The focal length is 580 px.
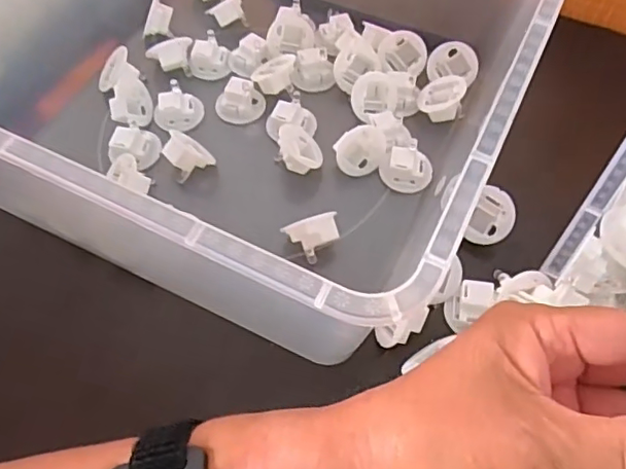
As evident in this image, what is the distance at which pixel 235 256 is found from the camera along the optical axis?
175 millimetres

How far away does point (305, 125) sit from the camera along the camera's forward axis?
1.244 ft

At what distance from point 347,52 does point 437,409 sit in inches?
10.84

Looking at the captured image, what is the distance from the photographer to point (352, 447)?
0.188m

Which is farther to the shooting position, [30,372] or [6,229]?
[6,229]

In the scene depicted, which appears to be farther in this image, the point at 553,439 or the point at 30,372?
the point at 30,372

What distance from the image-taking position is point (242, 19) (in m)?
0.431

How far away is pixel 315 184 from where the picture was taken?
374 millimetres

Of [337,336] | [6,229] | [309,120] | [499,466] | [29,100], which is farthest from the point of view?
[29,100]

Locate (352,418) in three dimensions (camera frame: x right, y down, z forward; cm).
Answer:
(1.3, 6.2, 19.6)

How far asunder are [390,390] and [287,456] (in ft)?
0.135

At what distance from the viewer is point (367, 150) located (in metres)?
0.360

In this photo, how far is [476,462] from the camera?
0.176m

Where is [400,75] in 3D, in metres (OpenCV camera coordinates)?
(0.057, -0.104, 0.382)

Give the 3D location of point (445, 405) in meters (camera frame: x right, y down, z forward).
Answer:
(0.043, 0.055, 0.187)

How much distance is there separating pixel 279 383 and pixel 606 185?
0.605 feet

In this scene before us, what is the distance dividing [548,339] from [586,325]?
14mm

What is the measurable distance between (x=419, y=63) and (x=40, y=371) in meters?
0.303

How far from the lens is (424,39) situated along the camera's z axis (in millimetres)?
395

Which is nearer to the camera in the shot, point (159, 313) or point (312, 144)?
point (159, 313)

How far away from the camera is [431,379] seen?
199 mm

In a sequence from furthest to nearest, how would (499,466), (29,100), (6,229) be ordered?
1. (29,100)
2. (6,229)
3. (499,466)
